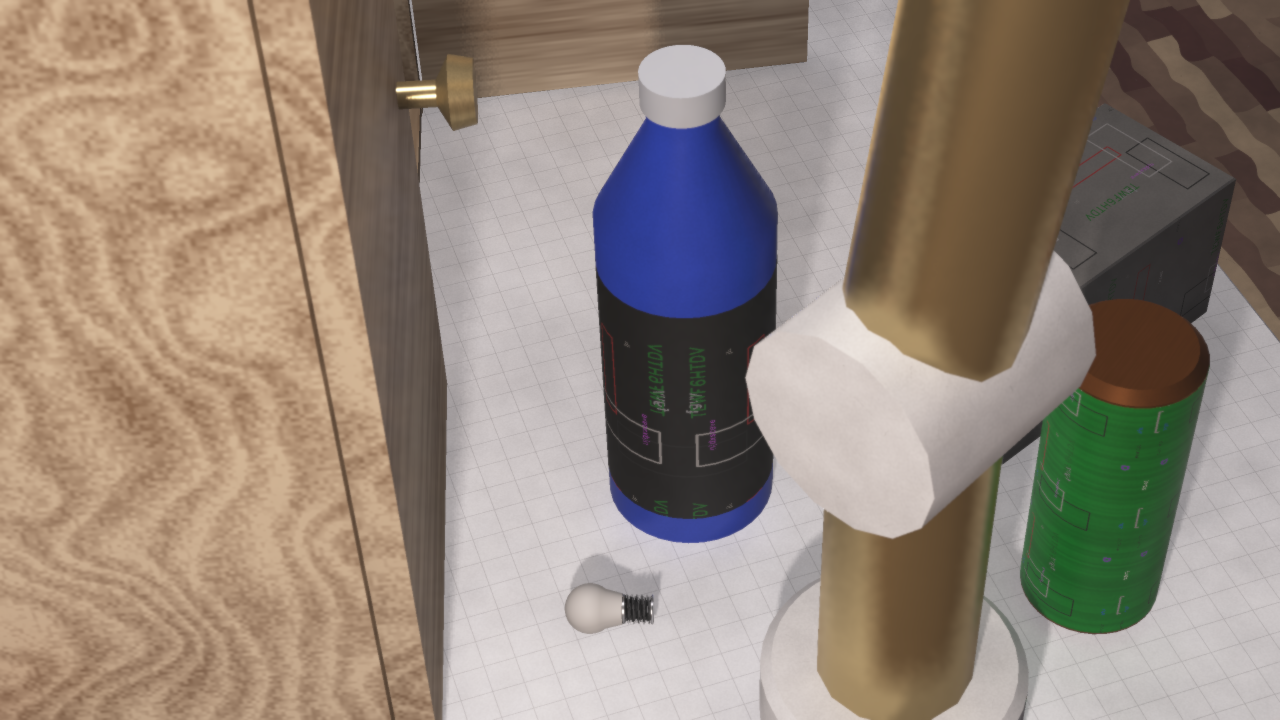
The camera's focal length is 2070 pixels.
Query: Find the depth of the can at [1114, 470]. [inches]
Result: About 28.6 in.
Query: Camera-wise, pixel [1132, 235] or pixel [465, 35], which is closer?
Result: Pixel [1132, 235].
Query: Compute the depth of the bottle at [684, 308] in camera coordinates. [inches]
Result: About 29.3 in.
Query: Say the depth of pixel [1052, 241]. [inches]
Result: About 22.8 in.
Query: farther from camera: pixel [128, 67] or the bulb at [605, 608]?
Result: The bulb at [605, 608].
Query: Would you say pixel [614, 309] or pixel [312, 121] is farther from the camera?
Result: Pixel [614, 309].
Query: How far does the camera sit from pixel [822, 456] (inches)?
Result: About 25.0 in.
